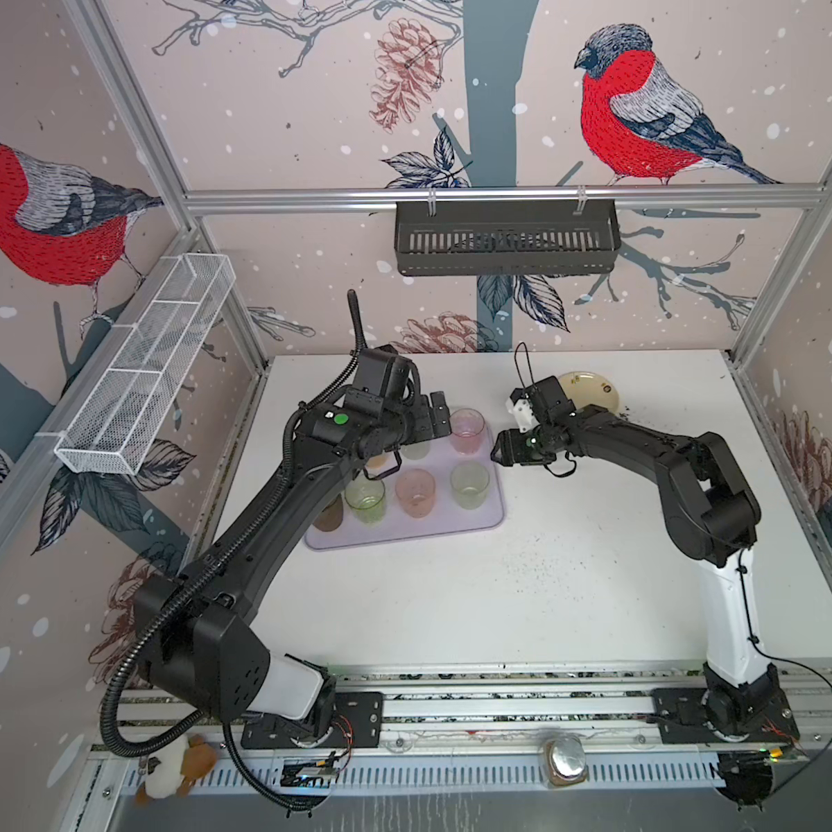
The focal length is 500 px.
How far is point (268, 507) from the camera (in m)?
0.475
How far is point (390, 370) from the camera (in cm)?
60.7
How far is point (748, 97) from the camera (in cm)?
84.0
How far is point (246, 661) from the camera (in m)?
0.431
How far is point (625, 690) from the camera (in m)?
0.780
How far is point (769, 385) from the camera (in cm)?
115.2
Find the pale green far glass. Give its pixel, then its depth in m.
(470, 482), 0.992 m
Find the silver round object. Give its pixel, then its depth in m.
(563, 766), 0.620 m
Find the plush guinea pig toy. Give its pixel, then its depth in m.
(172, 771), 0.685 m
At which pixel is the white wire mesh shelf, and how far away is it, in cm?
(109, 431), 70.6 cm
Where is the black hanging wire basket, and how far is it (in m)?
(473, 238), 1.074 m
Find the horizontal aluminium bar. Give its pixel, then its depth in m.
(196, 199), 0.936 m
